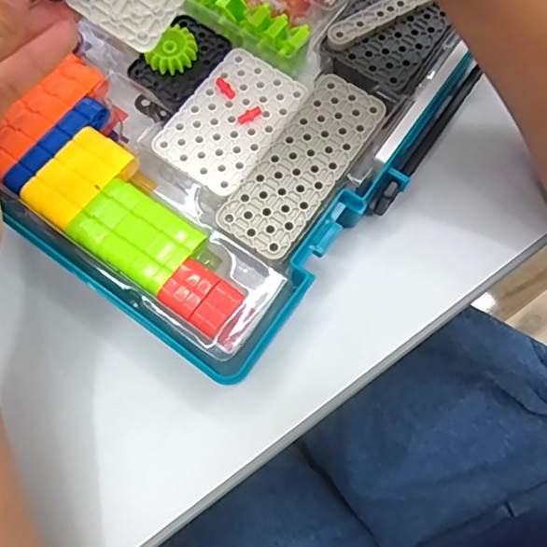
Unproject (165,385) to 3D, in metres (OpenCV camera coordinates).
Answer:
(-0.055, 0.057, 0.264)

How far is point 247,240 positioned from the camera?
0.241 metres

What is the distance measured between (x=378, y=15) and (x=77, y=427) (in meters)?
0.262

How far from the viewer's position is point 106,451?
0.255 m

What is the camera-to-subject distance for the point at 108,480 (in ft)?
0.823

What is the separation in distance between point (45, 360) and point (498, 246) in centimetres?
24.8

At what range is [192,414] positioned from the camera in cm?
26.1

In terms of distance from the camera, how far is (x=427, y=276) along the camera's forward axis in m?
0.276

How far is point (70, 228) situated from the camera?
0.243 m

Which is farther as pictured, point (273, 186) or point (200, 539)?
point (200, 539)

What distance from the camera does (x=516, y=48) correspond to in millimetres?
212

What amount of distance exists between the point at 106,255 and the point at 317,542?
0.271 meters

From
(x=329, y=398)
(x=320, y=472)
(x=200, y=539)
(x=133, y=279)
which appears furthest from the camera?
(x=320, y=472)

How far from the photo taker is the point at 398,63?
270 mm

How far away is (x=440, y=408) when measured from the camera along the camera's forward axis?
38.0 cm

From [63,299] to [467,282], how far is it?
21.3cm

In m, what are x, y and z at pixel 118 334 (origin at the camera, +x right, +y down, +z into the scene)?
(-0.080, 0.032, 0.268)

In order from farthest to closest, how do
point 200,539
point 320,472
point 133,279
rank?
point 320,472 → point 200,539 → point 133,279

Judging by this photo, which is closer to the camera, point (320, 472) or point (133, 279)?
point (133, 279)

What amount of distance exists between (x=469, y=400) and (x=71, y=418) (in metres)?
0.272

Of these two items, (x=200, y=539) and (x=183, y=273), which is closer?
(x=183, y=273)

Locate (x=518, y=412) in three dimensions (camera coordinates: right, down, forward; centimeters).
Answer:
(17.7, 10.0, 37.3)

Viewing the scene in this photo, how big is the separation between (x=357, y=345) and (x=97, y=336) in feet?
0.442
